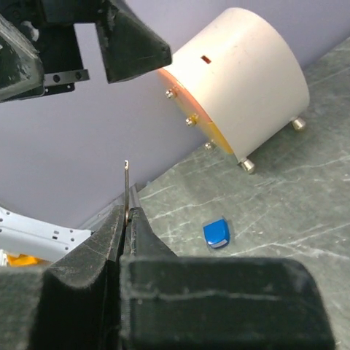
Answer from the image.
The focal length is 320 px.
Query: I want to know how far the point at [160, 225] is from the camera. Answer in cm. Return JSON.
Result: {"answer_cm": 70.6}
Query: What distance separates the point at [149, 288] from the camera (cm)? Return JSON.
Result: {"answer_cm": 3.2}
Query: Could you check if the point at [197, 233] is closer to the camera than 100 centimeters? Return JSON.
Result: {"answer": true}
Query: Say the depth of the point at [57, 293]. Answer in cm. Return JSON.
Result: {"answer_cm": 3.8}
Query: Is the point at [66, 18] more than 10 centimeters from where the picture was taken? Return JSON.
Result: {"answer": true}
